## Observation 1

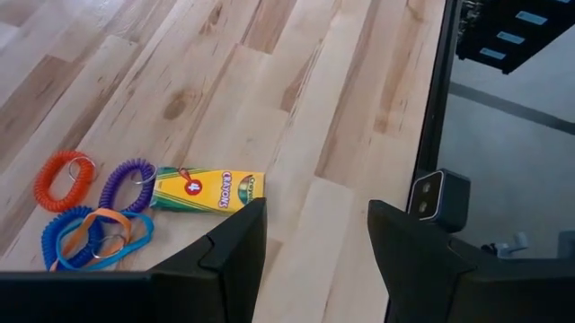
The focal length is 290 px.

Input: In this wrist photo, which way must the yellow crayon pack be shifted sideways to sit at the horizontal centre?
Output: Right
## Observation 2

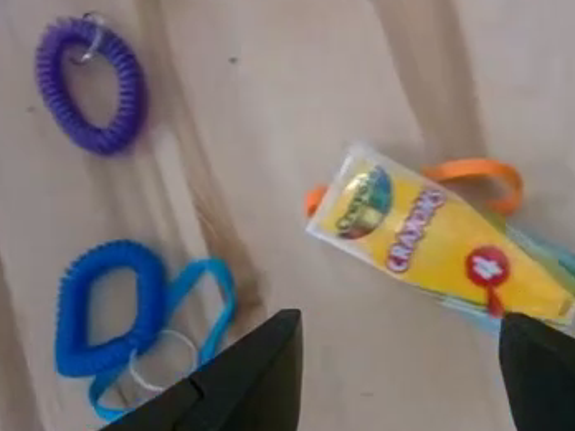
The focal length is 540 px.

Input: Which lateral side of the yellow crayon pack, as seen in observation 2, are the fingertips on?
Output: Left
